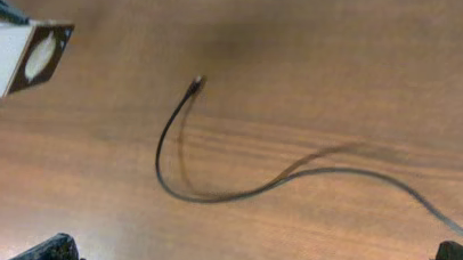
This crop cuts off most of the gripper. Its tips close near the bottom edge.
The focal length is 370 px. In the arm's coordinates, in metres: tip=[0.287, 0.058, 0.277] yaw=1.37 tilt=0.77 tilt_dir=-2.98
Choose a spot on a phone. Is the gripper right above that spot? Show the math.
Phone: at (0, 57)
Going straight down, the gripper lands at: (357, 235)
Error right in the image ≈ -0.243 m
Error up in the image ≈ 0.132 m
Image right, in the arm's axes = (cos(yaw), sin(yaw)) = (cos(1.37), sin(1.37)) = (0.199, 0.980)
Image up, in the arm's axes = (-sin(yaw), cos(yaw)) = (-0.980, 0.199)
Move = error right × image right + error up × image up = -0.243 × (0.199, 0.980) + 0.132 × (-0.980, 0.199) = (-0.178, -0.212) m
Target = tip + move = (0.287, 0.058) + (-0.178, -0.212) = (0.109, -0.154) m
Distance to move = √((-0.178)² + (-0.212)²) = 0.277 m
Lined up (within 0.02 m)? 0.277 ≥ 0.02, so no
